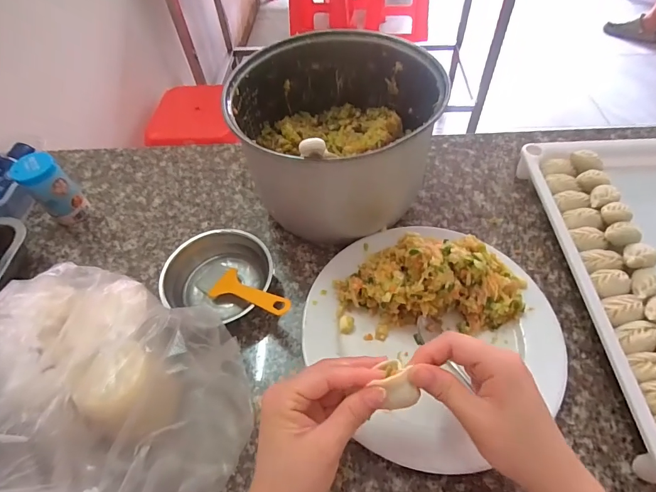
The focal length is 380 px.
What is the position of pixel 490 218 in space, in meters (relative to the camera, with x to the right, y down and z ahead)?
(0.207, -0.035, 0.485)

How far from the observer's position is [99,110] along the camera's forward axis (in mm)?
976

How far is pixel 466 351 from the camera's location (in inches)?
10.34

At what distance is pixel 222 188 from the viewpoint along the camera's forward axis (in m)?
0.545

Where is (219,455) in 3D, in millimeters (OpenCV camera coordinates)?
(-97, 187, 340)

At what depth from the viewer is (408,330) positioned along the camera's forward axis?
392 millimetres

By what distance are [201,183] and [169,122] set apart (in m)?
0.628

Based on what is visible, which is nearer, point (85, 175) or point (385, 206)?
point (385, 206)

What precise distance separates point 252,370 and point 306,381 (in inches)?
5.73

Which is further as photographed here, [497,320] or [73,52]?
[73,52]

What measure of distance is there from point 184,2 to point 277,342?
1.638 metres

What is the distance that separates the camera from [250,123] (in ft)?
1.541

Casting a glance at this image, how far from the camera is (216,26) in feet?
5.485

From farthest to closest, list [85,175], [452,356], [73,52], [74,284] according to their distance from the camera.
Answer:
[73,52] > [85,175] > [74,284] > [452,356]

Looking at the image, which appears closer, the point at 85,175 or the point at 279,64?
the point at 279,64

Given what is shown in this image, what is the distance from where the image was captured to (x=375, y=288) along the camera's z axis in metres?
0.381

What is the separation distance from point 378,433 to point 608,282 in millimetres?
271

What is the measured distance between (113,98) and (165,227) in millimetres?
710

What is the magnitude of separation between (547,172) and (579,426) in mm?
293

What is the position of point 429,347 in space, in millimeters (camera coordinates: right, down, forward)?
(73, 73, 274)

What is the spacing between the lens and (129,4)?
3.581ft

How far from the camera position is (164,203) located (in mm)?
536

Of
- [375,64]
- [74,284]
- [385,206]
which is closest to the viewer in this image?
[74,284]
